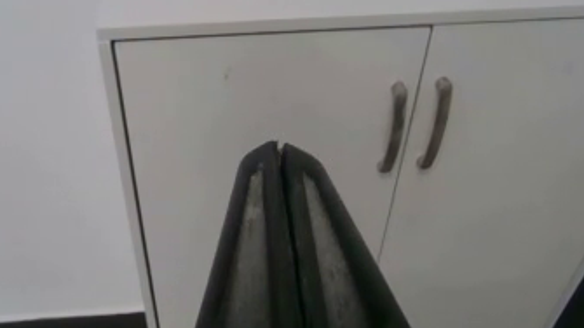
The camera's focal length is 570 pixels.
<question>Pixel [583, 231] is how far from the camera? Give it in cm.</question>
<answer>Around 57.1 cm</answer>
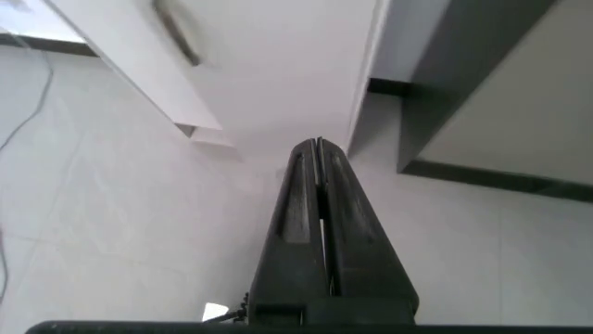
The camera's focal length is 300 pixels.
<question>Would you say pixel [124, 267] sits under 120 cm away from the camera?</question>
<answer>Yes</answer>
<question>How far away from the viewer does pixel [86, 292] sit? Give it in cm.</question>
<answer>Around 87.7 cm</answer>
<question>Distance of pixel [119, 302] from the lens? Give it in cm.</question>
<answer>Around 85.8 cm</answer>
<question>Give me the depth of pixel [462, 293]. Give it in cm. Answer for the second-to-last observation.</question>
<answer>Around 61.0 cm</answer>
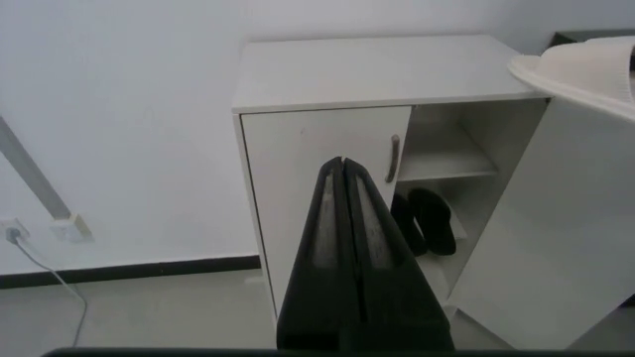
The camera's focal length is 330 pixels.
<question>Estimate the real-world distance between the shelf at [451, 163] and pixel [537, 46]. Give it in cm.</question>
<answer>Around 29.8 cm</answer>
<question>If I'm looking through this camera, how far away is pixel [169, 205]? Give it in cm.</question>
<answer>Around 80.7 cm</answer>
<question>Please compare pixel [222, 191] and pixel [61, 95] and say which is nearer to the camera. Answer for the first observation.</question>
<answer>Pixel [222, 191]</answer>
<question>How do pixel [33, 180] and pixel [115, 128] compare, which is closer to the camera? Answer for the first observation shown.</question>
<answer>Pixel [115, 128]</answer>
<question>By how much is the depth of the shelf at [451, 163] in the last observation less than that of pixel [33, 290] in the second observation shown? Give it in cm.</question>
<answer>29.3 cm</answer>
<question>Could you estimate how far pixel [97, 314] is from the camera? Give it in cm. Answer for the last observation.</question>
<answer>Around 89.7 cm</answer>
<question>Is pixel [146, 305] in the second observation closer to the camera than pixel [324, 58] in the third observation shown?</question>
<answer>No</answer>
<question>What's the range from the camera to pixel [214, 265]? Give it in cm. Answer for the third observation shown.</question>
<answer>Around 97.1 cm</answer>
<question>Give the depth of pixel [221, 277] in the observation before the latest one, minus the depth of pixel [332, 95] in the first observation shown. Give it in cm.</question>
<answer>43.2 cm</answer>
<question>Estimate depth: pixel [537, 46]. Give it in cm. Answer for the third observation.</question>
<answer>Around 63.8 cm</answer>
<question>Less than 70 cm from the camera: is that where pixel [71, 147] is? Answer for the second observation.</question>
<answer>No</answer>
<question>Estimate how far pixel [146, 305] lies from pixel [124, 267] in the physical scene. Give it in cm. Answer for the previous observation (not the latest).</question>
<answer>Around 13.1 cm</answer>
